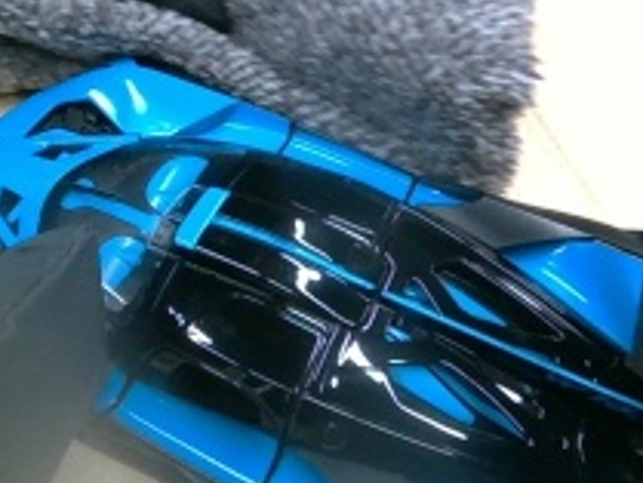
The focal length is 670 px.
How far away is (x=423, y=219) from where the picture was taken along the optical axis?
9.7 cm

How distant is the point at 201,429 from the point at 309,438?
1.3 cm

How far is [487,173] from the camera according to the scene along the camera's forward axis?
120 millimetres

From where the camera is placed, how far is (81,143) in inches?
4.28

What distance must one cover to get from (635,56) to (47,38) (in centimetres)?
14.0

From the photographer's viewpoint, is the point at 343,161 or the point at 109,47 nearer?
the point at 343,161

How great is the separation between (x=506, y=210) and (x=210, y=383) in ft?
0.16

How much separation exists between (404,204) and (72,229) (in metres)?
0.05

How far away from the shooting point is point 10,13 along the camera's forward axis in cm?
12.0

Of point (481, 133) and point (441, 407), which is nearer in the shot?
point (441, 407)

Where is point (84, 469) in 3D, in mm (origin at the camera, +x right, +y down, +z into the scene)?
(-41, 39, 115)

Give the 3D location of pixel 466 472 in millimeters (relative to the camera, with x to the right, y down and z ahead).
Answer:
(17, 27, 79)

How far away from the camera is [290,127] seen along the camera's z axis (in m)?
0.11

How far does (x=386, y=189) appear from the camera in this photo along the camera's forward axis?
10.2 centimetres

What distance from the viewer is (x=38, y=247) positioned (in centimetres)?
7.8

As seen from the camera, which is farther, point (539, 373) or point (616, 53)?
point (616, 53)

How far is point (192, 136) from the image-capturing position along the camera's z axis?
0.358ft

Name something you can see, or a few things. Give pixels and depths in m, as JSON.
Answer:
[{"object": "blue toy car", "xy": [309, 358], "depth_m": 0.085}, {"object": "cloth", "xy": [339, 1], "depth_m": 0.117}]
